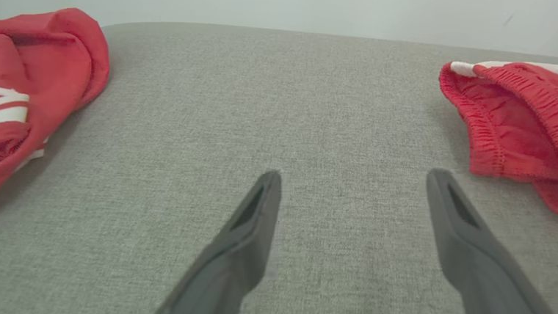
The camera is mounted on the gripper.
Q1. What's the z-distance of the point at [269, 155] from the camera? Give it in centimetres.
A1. 23.6 cm.

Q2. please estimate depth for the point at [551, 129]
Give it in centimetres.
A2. 17.1 cm.

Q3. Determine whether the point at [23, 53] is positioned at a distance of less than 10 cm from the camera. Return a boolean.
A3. False

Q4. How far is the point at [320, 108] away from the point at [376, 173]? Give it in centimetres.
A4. 8.0 cm.

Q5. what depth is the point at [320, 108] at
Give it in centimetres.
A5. 27.3 cm.

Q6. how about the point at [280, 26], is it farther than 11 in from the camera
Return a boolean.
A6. True

